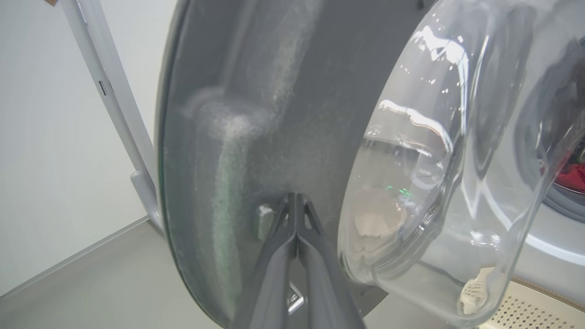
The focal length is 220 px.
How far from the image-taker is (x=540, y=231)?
374 mm

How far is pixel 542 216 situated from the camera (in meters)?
0.371

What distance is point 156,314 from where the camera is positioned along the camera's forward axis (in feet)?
1.602

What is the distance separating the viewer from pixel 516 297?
0.413 m
